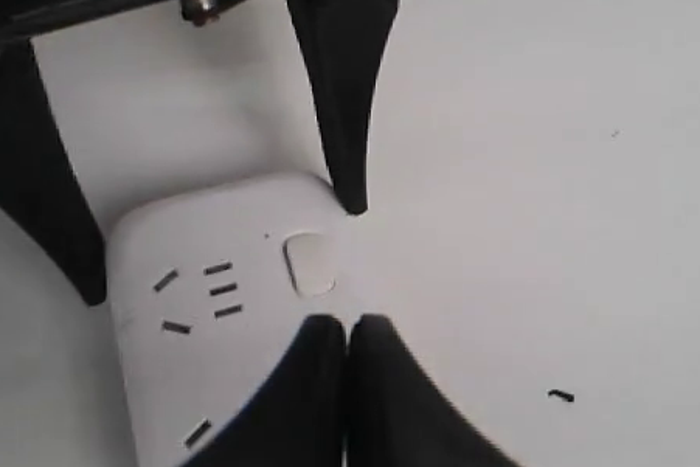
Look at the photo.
(1) How far should you strafe to line up with the end switch at (308,264)? Answer in meters. Reply in plain English.
Solution: Around 0.01 metres to the left.
(2) Find the depth of the end switch at (308,264). Answer in meters. Reply in plain English.
Solution: Approximately 0.22 metres.
